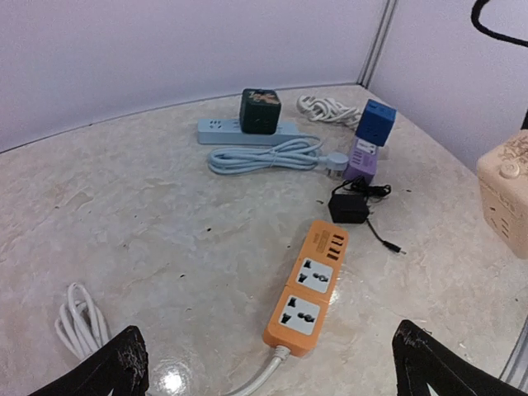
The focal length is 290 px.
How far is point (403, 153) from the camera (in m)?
0.57
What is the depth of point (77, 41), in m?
0.37
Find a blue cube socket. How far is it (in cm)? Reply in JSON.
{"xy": [378, 117], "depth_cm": 47.4}
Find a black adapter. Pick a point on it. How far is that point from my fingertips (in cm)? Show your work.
Where the fingertips would meet: pixel (268, 342), depth ≈ 9.4 cm
Black adapter: pixel (259, 103), depth ≈ 43.1 cm
Forward = object depth - fingertip depth = 43.1 - 9.4 = 33.7 cm
Right of the fingertips ≈ -0.9 cm
Down from the fingertips ≈ -19.6 cm
Straight-line distance = √(forward² + right² + down²) = √(33.7² + (-0.9)² + (-19.6)²) = 39.0 cm
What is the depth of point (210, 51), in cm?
54.0
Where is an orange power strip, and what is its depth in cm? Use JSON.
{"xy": [298, 318], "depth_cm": 26.1}
